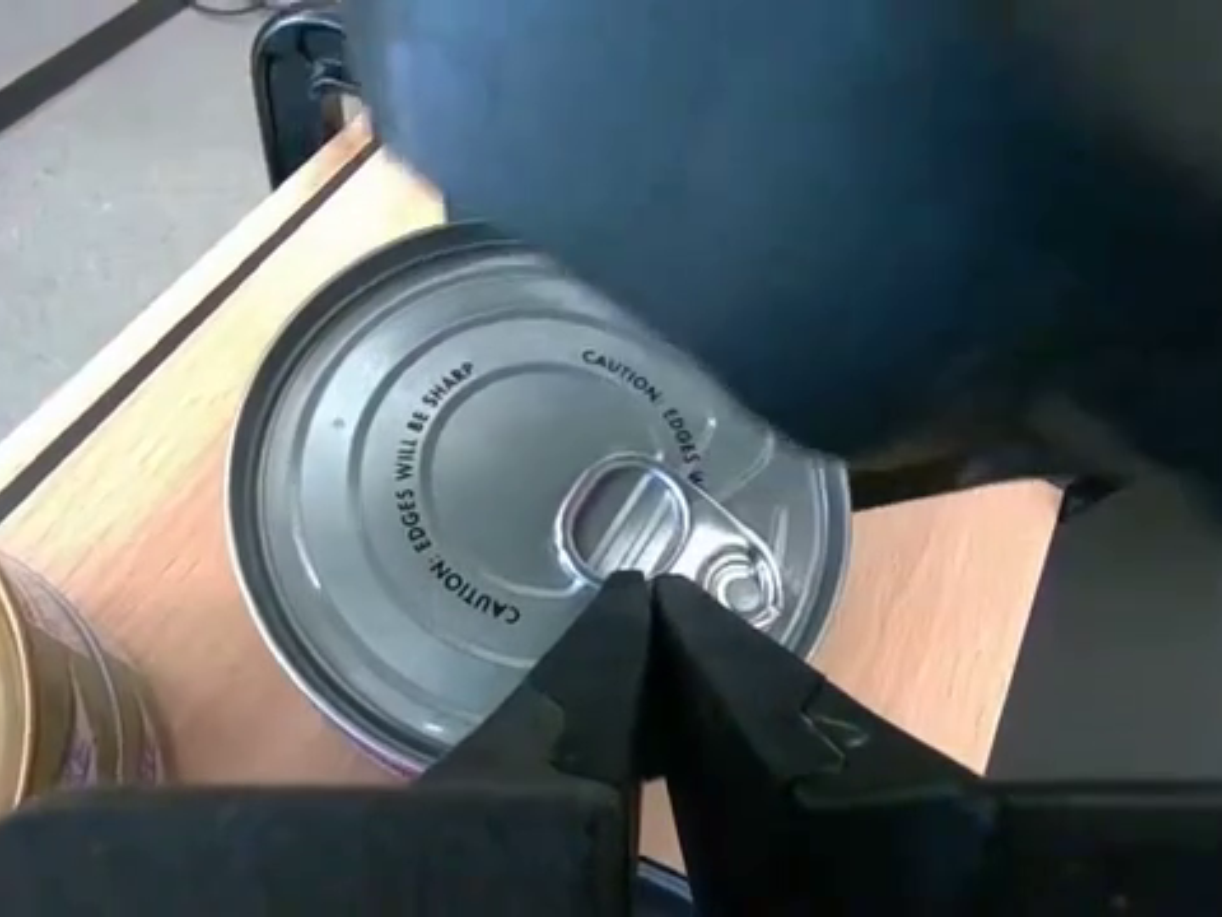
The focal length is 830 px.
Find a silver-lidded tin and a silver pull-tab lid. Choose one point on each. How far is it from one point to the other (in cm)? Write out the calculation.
Silver-lidded tin: at (495, 454), depth: about 13.4 cm
Silver pull-tab lid: at (642, 523), depth: about 13.1 cm
Offset in the image plane: about 2.6 cm
Depth offset = 13.4 - 13.1 = 0.3 cm
Total distance = sqrt(offset in the image plane^2 + depth offset^2) = sqrt(2.6^2 + 0.3^2) = 2.6 cm
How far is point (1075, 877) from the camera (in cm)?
3.5
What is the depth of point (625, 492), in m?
0.13
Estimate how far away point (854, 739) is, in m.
0.06
